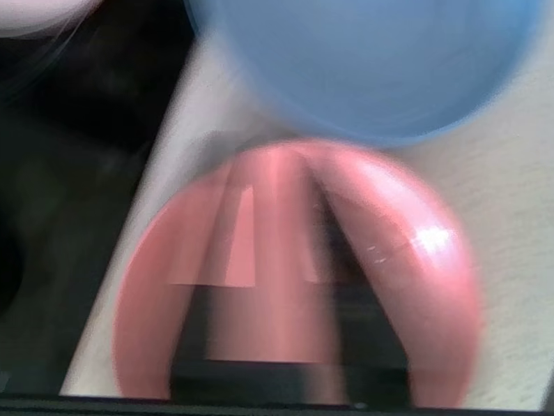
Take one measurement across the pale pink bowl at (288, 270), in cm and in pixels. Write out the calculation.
Actual size ~ 20.1 cm
Edges: (129, 266), (474, 276)
Size in the image = sqrt((474 - 129)**2 + (276 - 266)**2) = 345 px
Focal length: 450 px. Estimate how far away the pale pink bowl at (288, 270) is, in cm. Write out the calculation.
Distance from the camera = focal length * actual size / size in the image = 450 * 20.1 / 345 = 26.2 cm
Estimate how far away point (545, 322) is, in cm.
29.6
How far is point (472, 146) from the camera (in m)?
0.288
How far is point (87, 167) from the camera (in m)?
0.256
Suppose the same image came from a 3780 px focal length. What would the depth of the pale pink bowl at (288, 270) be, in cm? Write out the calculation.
Distance from the camera = focal length * actual size / size in the image = 3780 * 20.1 / 345 = 220.2 cm
